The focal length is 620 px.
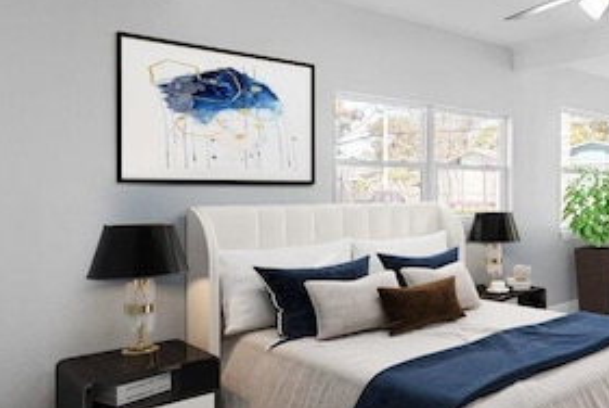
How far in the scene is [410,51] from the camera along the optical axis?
473 centimetres

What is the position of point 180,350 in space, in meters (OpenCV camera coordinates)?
(-0.59, 0.75, 3.39)

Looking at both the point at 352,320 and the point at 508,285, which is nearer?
the point at 352,320

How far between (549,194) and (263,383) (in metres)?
3.78

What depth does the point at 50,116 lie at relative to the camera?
3428 mm

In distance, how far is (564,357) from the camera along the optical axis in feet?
8.18

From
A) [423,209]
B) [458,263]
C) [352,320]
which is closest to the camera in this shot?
[352,320]

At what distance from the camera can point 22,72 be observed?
3.37m

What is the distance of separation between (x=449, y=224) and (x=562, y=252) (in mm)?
1946

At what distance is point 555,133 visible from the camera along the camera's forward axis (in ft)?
18.9

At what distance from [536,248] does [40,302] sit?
4.11m

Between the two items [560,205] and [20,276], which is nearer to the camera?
[20,276]

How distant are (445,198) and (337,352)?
8.23 feet

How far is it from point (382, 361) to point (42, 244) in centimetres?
184

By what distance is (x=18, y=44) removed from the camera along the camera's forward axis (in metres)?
3.35

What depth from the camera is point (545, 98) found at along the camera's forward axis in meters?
5.68

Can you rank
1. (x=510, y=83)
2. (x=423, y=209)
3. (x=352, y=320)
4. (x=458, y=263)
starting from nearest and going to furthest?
(x=352, y=320) → (x=458, y=263) → (x=423, y=209) → (x=510, y=83)

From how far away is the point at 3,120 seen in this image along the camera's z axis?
131 inches

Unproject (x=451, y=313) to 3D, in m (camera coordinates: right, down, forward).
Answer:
(0.83, 0.60, 3.31)

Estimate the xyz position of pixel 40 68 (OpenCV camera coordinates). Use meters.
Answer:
(-1.26, -0.68, 3.40)

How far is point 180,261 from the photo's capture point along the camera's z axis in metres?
3.30

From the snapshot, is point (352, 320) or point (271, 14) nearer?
point (352, 320)

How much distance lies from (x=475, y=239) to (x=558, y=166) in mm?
1607
